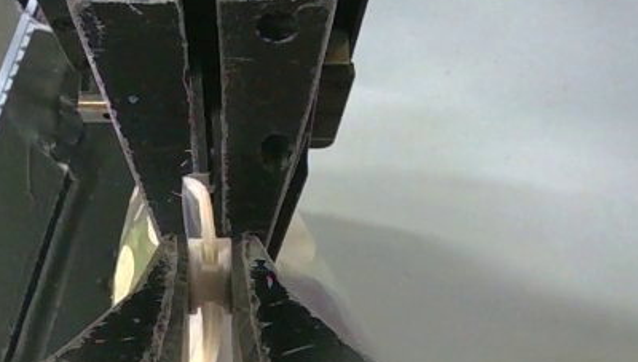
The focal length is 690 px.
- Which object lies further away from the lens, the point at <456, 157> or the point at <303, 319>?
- The point at <456, 157>
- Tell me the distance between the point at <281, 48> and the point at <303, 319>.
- Approx. 57 mm
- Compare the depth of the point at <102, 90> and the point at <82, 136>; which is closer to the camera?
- The point at <102, 90>
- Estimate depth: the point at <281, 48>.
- Approx. 131 mm
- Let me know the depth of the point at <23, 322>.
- Approx. 390 mm
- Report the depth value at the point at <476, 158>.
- Approx. 436 mm
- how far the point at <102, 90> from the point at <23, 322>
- Approx. 304 mm
